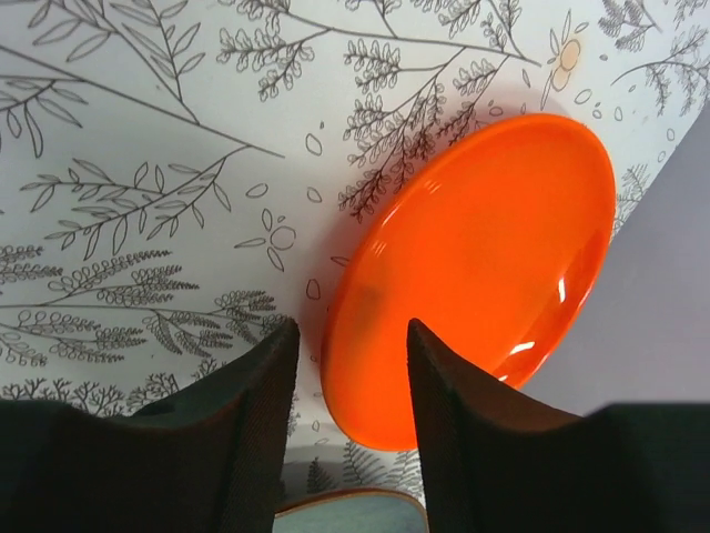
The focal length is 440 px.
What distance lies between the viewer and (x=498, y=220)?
0.564ft

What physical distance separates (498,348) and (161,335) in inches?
6.10

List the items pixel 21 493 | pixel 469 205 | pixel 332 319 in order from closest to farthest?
pixel 21 493, pixel 332 319, pixel 469 205

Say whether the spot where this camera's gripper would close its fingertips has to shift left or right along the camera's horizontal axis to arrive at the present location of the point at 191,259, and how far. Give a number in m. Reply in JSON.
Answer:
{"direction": "left", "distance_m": 0.044}

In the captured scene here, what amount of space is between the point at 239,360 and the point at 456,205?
9.3 centimetres

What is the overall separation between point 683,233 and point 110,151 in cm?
29.3

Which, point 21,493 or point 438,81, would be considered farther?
point 438,81

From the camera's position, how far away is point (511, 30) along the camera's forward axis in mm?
141

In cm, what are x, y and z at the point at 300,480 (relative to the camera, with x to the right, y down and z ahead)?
(-2.5, 9.5, 19.8)

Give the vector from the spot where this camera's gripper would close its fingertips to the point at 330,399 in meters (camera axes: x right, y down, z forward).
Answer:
(-0.008, 0.026, 0.006)

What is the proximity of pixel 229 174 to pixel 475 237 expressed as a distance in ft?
0.319

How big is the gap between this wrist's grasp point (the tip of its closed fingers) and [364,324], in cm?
0.9

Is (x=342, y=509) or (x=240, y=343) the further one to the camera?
(x=342, y=509)

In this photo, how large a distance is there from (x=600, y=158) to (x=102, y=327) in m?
0.180

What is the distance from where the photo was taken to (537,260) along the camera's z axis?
0.648 feet

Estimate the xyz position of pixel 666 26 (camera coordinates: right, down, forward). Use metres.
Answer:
(0.129, -0.102, 0.180)

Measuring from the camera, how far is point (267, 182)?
0.400 feet

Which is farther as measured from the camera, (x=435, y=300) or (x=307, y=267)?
(x=435, y=300)

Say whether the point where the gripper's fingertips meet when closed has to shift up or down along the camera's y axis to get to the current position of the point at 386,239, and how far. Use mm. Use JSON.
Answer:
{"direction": "up", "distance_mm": 29}

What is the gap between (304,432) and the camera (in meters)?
0.183

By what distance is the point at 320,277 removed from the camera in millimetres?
148

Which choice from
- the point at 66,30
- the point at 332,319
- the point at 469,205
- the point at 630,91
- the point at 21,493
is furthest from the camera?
the point at 630,91

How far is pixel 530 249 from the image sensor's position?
0.192 m

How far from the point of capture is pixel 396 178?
145 millimetres

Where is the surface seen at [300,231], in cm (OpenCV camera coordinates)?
(-1.7, -1.2, 13.5)

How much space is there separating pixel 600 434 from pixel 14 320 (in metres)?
0.124

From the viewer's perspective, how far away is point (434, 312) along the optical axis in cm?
17.8
